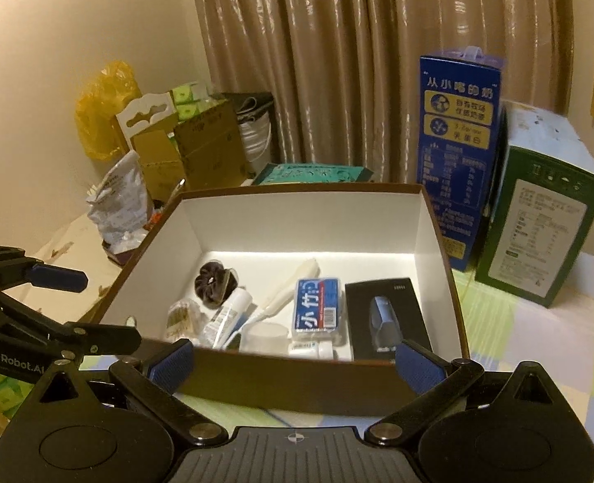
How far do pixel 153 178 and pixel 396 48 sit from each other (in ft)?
3.618

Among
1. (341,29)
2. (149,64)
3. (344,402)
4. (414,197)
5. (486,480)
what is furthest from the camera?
(149,64)

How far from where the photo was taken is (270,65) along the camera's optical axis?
4.352 feet

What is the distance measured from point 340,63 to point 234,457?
1420 mm

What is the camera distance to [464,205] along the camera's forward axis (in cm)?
33.1

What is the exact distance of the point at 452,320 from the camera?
223 millimetres

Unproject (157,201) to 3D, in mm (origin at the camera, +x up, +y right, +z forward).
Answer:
(165, -549, 1130)

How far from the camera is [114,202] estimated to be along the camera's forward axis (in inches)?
38.21

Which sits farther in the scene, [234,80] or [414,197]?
[234,80]

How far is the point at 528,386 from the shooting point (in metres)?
0.065

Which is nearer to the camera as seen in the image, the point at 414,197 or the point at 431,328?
the point at 431,328

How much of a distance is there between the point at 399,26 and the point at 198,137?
89.6cm

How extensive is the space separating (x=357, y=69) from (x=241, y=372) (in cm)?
132.6

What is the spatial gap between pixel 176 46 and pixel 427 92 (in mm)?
1713

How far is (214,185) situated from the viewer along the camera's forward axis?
1207 mm

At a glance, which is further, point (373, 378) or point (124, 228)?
point (124, 228)

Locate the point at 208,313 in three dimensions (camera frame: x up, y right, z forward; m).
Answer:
(-0.093, -0.117, 0.387)

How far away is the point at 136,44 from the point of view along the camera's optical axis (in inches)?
48.36

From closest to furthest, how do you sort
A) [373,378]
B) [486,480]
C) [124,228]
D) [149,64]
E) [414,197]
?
[486,480], [373,378], [414,197], [124,228], [149,64]

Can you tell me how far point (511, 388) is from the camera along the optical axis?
0.061 m

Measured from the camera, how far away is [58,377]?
63mm

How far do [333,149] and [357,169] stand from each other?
102.7cm

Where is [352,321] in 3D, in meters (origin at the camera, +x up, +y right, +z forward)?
(-0.080, 0.056, 0.301)
